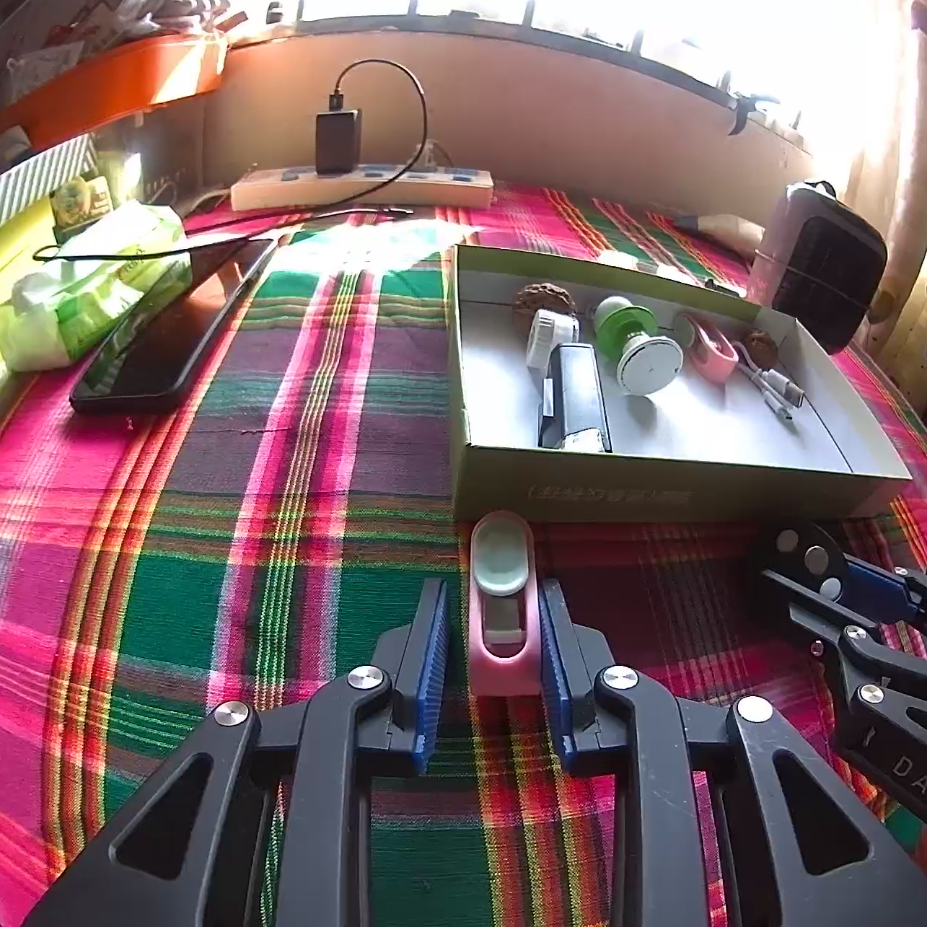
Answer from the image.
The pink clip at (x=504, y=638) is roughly 1.7 centimetres across.
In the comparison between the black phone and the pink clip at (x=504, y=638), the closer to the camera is the pink clip.
